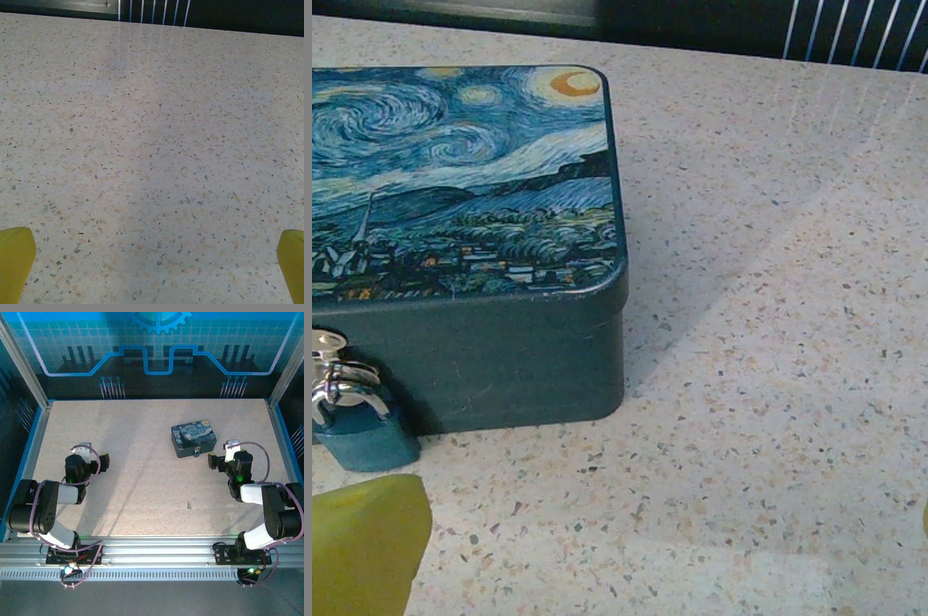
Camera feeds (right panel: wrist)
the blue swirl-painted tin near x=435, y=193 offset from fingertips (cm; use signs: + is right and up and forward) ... (-7, 4, 8)
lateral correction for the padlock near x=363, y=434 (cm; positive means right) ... -10
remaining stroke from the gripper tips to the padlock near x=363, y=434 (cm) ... 5
